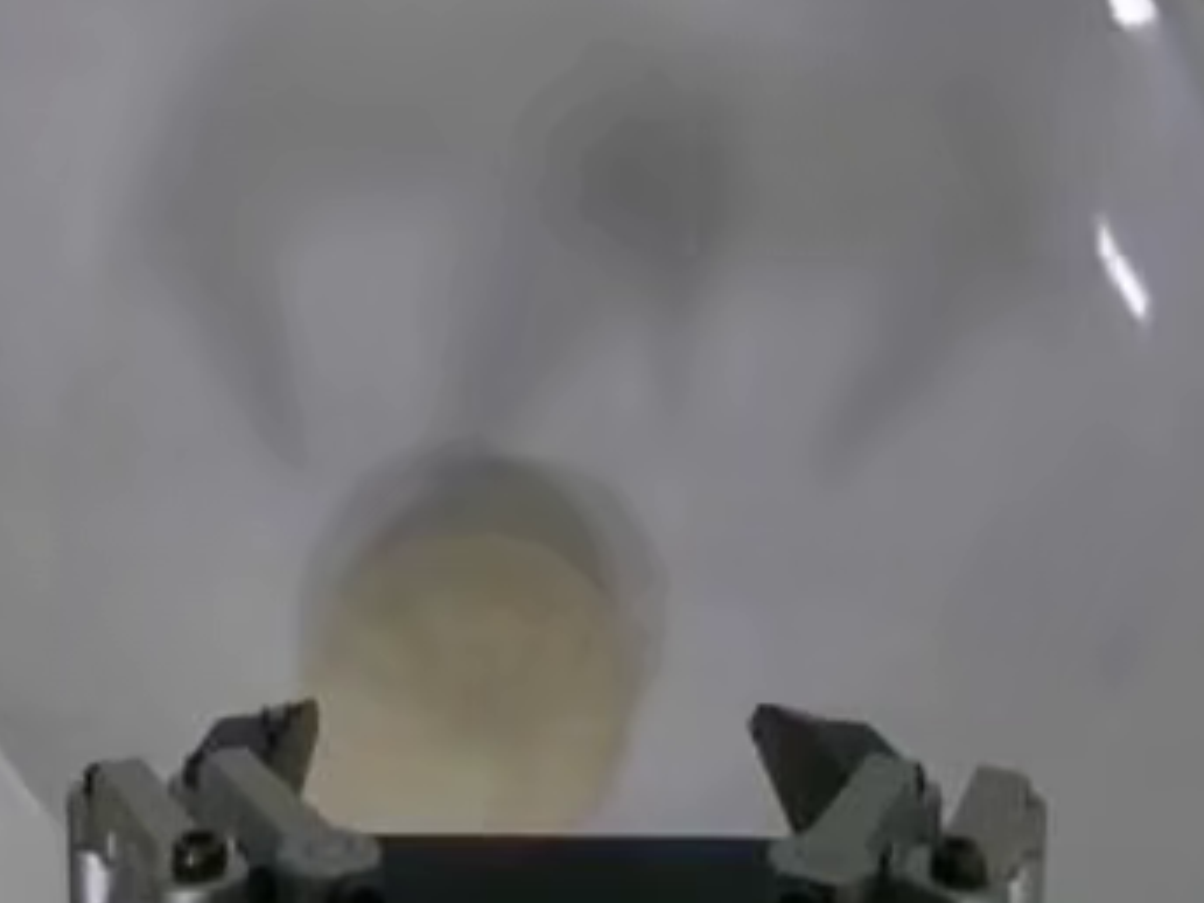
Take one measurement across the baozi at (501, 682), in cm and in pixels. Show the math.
Physical size ≈ 8.5 cm
Opposite edges: (309, 682), (635, 682)
Size in pixels = 635 - 309 = 326 px
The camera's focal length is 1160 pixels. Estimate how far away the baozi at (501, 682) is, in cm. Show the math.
Depth = focal length · physical size / size in pixels = 1160 · 8.5 / 326 = 30.2 cm
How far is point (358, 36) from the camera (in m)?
0.273
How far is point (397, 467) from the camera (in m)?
0.288
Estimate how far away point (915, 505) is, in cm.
31.0
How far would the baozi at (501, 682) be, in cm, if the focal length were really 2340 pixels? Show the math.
Depth = focal length · physical size / size in pixels = 2340 · 8.5 / 326 = 61.0 cm
